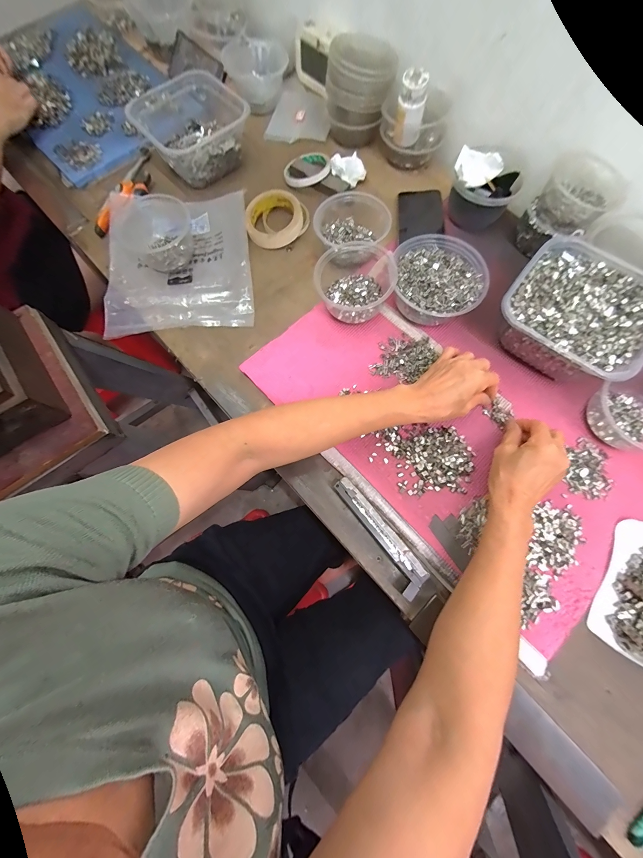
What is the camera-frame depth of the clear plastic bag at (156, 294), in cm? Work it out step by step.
Edge pixels: (109, 264), (250, 264)
Physical size parallel to the image plane ≈ 23.2 cm
Size in pixels = 250 - 109 = 141 px
Focal length ≈ 300 px
Depth = focal length * physical size / size in pixels = 300 * 23.2 / 141 = 49.4 cm
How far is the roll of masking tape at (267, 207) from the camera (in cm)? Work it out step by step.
Edge pixels: (245, 219), (308, 219)
Physical size parallel to the image plane ≈ 10.8 cm
Size in pixels = 308 - 245 = 63 px
Depth = focal length * physical size / size in pixels = 300 * 10.8 / 63 = 51.4 cm
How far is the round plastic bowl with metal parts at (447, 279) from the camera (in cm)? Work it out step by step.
Edge pixels: (395, 285), (489, 285)
Physical size parallel to the image plane ≈ 13.9 cm
Size in pixels = 489 - 395 = 94 px
Depth = focal length * physical size / size in pixels = 300 * 13.9 / 94 = 44.4 cm
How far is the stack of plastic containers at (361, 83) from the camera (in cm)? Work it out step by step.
Edge pixels: (366, 34), (347, 147)
Physical size parallel to the image plane ≈ 20.6 cm
Size in pixels = sqrt((366 - 347)^2 + (147 - 34)^2) = 115 px
Depth = focal length * physical size / size in pixels = 300 * 20.6 / 115 = 53.7 cm
